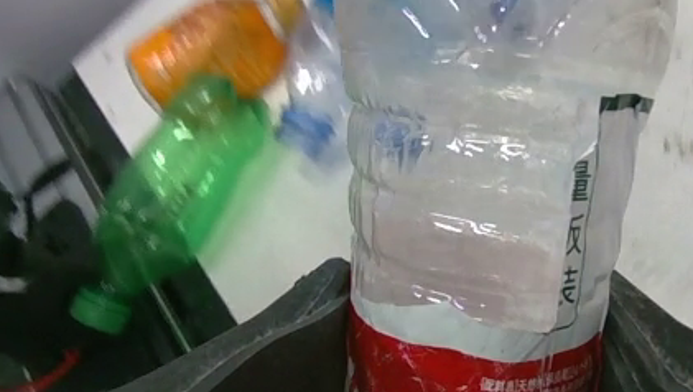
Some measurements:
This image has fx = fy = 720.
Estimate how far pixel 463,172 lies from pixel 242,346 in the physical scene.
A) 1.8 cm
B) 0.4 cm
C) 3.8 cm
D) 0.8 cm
C)
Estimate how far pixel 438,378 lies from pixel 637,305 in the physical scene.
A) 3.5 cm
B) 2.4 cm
A)
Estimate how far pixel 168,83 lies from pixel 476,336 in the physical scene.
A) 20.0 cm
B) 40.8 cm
B)
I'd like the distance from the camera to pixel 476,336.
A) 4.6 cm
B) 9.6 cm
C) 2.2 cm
B)
